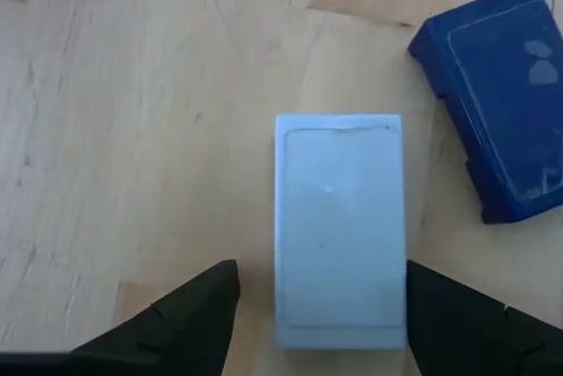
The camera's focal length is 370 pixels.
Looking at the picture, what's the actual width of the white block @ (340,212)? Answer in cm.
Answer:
Best guess: 3.3cm.
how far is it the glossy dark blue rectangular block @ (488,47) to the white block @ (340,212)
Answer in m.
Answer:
0.061m
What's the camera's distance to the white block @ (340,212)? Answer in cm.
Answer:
9.6cm.
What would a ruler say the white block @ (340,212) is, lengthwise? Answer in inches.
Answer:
It measures roughly 2.3in.
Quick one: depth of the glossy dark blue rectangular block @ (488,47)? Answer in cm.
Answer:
Its depth is about 10.0cm.
